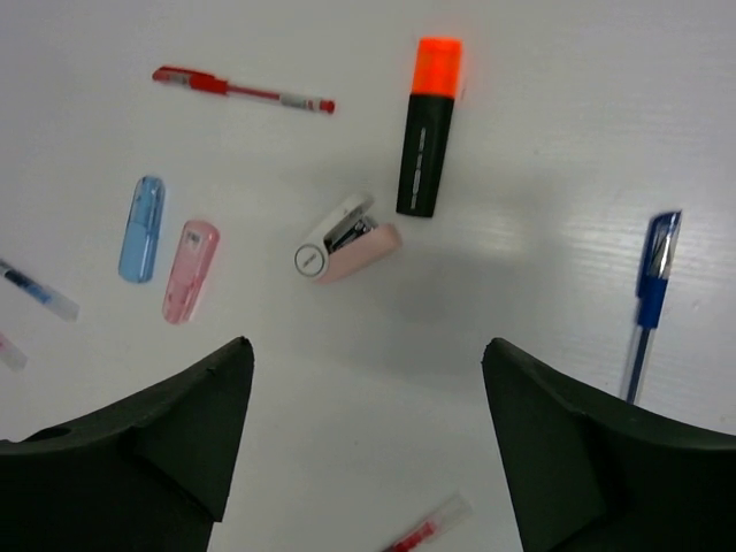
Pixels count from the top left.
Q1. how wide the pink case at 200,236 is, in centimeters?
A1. 2.6 cm

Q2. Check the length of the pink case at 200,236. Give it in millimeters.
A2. 84 mm

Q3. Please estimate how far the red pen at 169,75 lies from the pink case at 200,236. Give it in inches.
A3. 4.8 in

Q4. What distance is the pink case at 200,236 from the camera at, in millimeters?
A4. 333 mm

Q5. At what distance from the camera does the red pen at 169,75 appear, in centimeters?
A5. 33.4 cm

